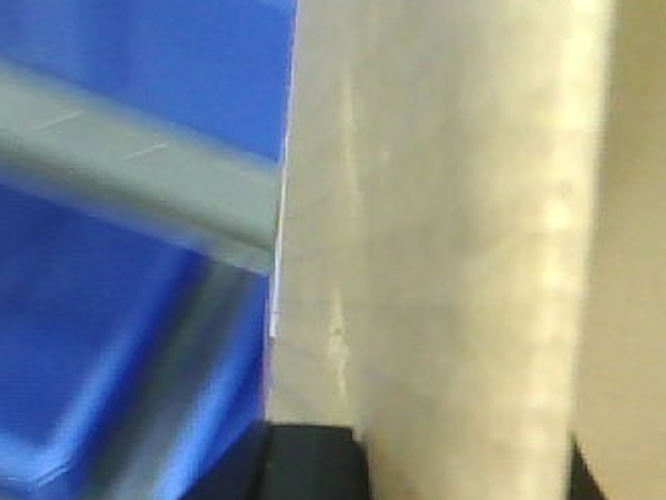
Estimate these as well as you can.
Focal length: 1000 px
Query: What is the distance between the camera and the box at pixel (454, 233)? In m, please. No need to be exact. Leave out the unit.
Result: 0.08
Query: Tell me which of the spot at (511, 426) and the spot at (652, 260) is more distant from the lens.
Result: spot at (652, 260)
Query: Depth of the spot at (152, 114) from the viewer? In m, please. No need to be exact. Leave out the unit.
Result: 0.59
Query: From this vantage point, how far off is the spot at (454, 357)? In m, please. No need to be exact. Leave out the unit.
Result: 0.08
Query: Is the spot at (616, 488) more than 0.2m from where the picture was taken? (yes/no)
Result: Yes
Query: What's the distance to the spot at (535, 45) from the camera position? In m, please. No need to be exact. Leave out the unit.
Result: 0.07
